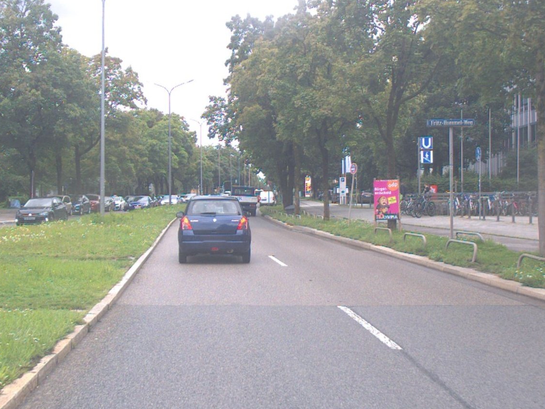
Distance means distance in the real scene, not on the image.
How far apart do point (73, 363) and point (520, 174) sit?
57029mm

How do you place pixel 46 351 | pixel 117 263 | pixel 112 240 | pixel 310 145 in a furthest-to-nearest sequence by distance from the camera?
pixel 310 145, pixel 112 240, pixel 117 263, pixel 46 351

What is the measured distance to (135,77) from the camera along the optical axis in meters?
78.2

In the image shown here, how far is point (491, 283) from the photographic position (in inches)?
549

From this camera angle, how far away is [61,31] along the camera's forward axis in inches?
2445

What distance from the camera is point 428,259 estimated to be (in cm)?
1773

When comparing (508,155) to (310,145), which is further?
(508,155)

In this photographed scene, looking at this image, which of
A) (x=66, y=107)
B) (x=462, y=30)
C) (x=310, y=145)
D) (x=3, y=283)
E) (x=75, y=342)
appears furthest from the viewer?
(x=66, y=107)

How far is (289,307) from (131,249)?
10404mm

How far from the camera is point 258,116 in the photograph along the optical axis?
47331mm

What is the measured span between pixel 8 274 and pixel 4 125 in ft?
154

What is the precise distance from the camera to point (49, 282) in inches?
474

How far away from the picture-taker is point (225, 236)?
16.9 m

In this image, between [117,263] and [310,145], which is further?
[310,145]

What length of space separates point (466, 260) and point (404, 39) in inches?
351

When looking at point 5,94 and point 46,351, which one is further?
point 5,94

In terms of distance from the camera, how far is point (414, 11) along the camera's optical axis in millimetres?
15128

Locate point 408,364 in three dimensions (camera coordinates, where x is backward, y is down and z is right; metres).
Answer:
(-7.24, 1.41, 1.26)

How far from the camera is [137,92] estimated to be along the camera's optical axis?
76.5 m

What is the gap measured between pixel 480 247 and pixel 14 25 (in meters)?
49.0

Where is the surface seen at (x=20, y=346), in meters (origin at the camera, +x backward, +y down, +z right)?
(-6.54, 1.15, -2.14)

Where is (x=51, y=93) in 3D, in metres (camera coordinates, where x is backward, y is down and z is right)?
(-58.06, -7.98, -16.64)

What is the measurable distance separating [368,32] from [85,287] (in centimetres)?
1872
